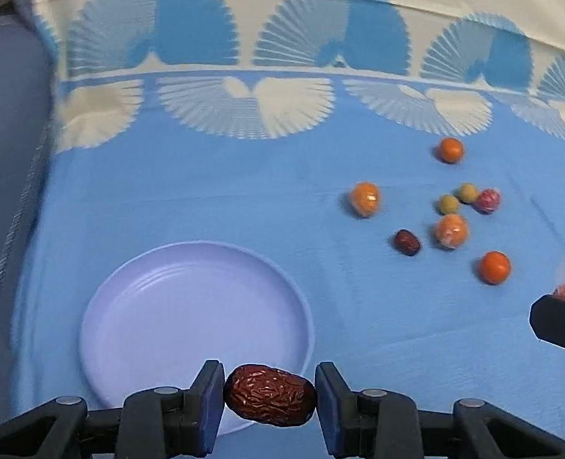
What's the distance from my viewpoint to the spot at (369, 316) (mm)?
426 mm

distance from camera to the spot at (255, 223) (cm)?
50.8 cm

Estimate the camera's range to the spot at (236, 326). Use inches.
15.8 in

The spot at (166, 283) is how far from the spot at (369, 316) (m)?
0.201 m

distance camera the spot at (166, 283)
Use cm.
42.5 cm

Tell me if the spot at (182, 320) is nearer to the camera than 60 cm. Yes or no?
Yes

